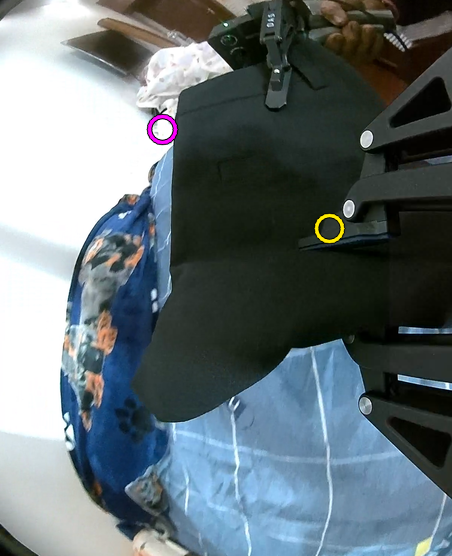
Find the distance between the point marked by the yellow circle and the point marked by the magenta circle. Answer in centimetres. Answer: Taking depth into account, the point marked by the yellow circle and the point marked by the magenta circle are 115.5 cm apart.
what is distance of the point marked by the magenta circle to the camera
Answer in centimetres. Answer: The distance from the camera to the point marked by the magenta circle comes out to 93.8 cm.
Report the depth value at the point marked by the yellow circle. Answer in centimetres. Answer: The distance from the camera to the point marked by the yellow circle comes out to 9.2 cm.
